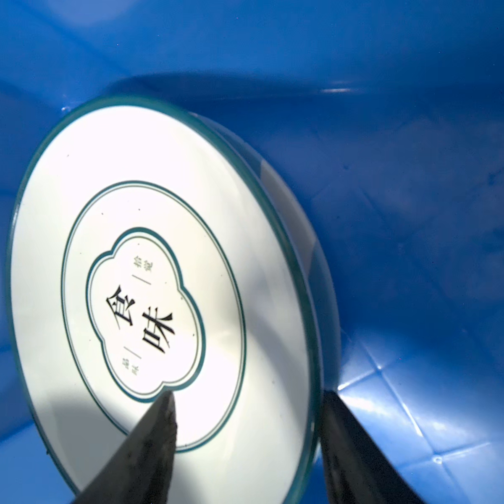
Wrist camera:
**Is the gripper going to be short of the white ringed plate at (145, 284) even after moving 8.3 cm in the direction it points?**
no

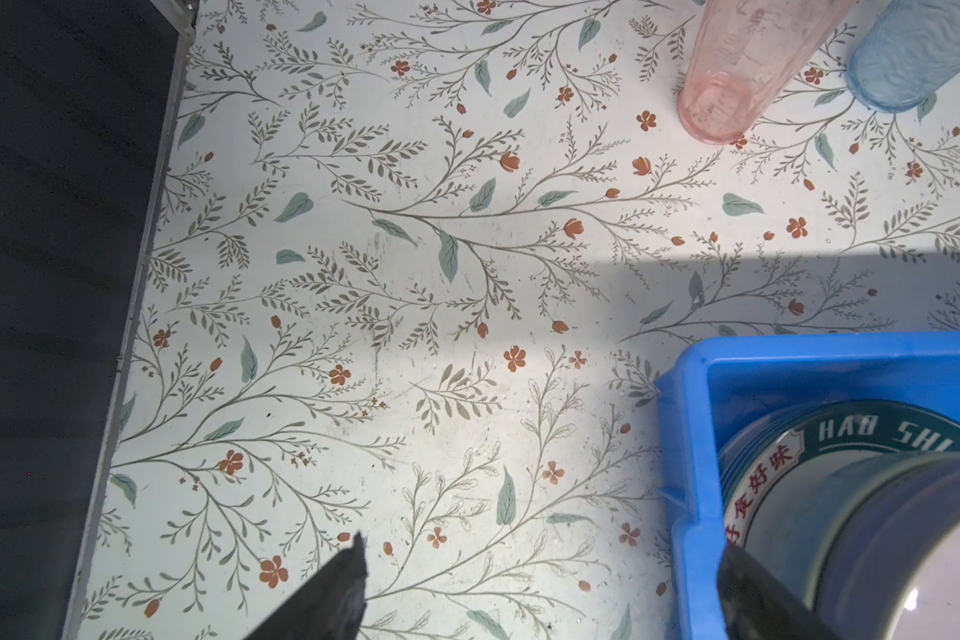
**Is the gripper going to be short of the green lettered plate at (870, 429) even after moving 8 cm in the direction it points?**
yes

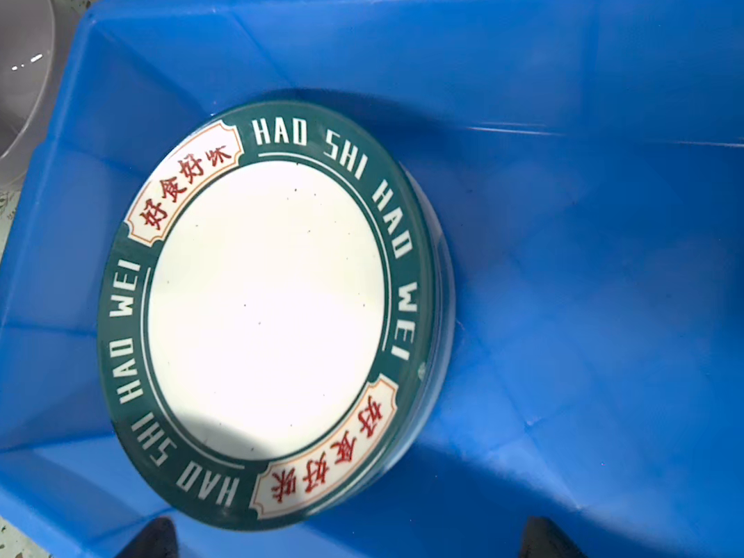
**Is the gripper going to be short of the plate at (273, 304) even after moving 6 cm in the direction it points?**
yes

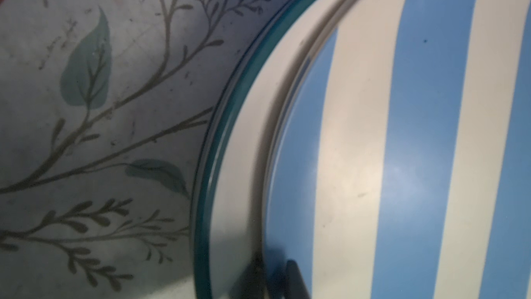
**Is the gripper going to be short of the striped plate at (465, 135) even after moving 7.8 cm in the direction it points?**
no

